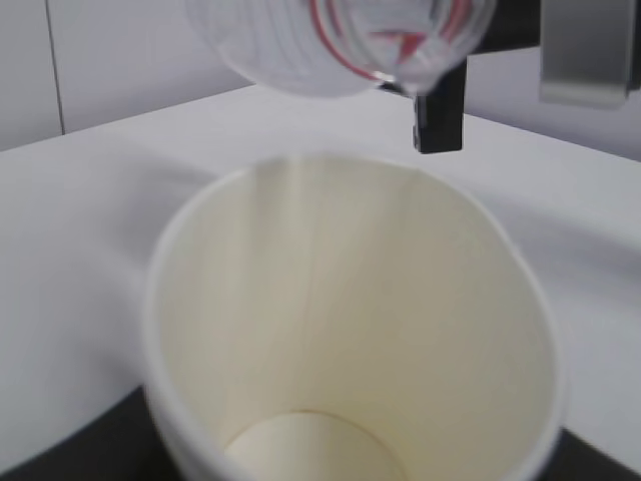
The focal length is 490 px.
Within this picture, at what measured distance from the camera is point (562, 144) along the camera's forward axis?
0.573 m

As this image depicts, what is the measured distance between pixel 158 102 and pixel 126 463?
48.5 cm

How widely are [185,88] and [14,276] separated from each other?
335 millimetres

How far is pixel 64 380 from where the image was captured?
19.5 centimetres

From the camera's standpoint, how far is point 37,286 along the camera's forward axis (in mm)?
240

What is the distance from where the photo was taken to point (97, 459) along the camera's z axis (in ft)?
0.221

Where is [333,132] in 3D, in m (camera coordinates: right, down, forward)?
(0.013, -0.092, 0.496)

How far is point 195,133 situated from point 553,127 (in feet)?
1.468

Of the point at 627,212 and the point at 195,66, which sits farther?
the point at 195,66

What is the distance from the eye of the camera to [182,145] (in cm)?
41.2

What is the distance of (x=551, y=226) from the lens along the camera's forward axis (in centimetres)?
37.9

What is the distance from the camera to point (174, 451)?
0.071m

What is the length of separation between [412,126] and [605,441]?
1.314 feet

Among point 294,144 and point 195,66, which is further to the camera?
point 195,66

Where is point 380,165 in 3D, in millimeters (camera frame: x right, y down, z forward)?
(14, -14, 119)

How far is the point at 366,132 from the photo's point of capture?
512 millimetres

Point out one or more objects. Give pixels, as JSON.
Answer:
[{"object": "cup", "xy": [351, 320]}]

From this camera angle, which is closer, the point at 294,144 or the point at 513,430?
the point at 513,430
